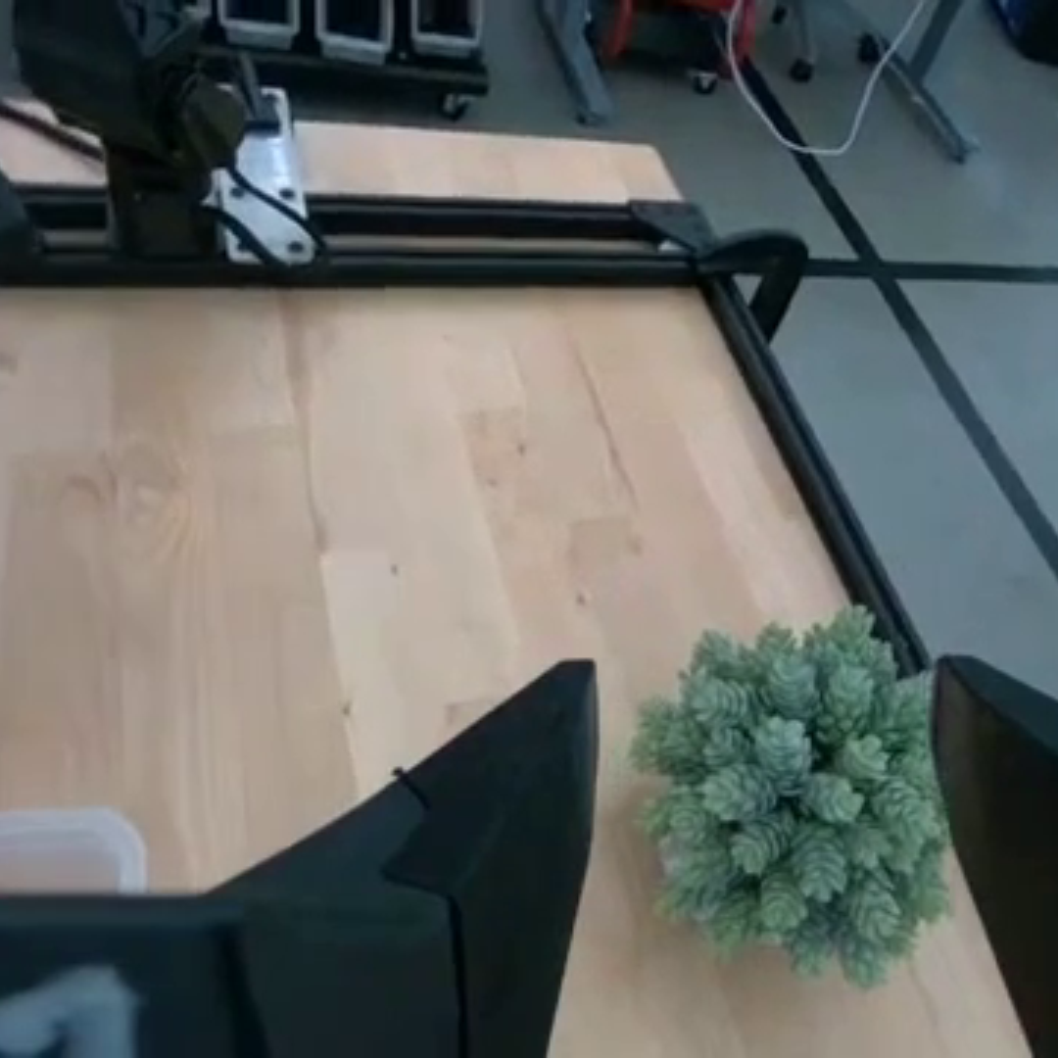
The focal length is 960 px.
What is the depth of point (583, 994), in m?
0.410
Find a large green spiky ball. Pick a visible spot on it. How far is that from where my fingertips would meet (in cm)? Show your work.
Where the fingertips would meet: at (763, 696), depth ≈ 10.9 cm
Large green spiky ball: at (794, 821), depth ≈ 36.9 cm
Ahead = object depth − fingertip depth = 36.9 − 10.9 = 26.0 cm
Right of the fingertips ≈ 3.8 cm
Down from the fingertips ≈ 9.3 cm
Distance = √(ahead² + right² + down²) = √(26.0² + 3.8² + 9.3²) = 27.9 cm
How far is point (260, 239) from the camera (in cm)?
59.7
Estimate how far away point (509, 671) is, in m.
0.494
